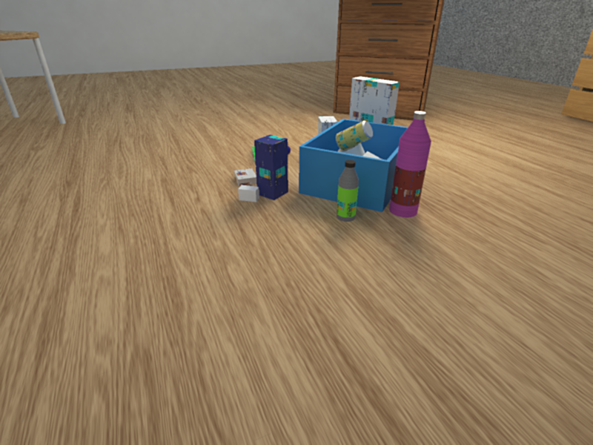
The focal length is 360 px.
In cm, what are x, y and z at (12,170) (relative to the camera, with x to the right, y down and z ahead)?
(-113.5, -20.6, 144.2)

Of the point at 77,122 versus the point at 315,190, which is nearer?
the point at 315,190

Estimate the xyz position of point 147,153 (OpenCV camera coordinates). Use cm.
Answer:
(-66.9, -31.2, 162.6)

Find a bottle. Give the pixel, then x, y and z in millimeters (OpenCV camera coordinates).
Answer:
(411, 167), at (331, -158, 1044)

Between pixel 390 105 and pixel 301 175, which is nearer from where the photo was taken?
pixel 301 175

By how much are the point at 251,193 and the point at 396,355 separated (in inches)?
28.08

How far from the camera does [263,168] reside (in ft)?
3.903

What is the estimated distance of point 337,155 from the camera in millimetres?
1136

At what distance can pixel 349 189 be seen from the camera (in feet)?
3.433

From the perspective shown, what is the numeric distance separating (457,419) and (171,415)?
0.452 metres

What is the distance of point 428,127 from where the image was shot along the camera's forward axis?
199.0cm

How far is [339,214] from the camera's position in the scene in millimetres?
1102

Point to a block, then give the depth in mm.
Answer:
[248,193], 1202 mm

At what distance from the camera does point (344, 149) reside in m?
1.336

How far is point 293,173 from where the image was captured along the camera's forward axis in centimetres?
143.0

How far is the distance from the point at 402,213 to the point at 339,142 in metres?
0.369

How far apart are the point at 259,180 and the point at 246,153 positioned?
44.0 cm

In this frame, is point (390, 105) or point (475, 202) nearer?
point (475, 202)

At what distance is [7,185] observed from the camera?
132.0cm
